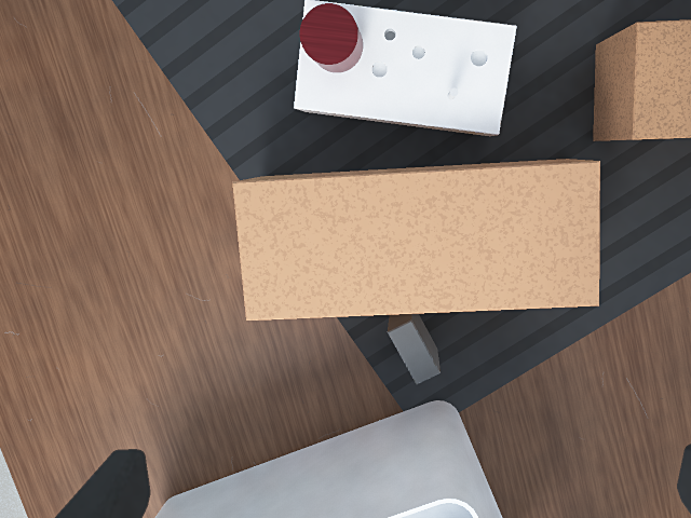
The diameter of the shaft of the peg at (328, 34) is 3.2 centimetres.
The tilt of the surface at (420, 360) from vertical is 90 deg.
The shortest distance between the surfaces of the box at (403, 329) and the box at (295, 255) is 1.0 centimetres.
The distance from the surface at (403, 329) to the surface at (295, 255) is 8.6 centimetres.
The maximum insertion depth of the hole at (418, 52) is 0.4 centimetres.
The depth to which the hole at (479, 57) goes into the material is 0.5 centimetres.
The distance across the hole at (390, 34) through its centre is 0.7 centimetres.
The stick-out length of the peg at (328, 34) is 3.7 centimetres.
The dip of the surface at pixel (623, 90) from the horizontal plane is 90 deg.
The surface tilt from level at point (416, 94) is 0 deg.
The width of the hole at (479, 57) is 1.0 centimetres.
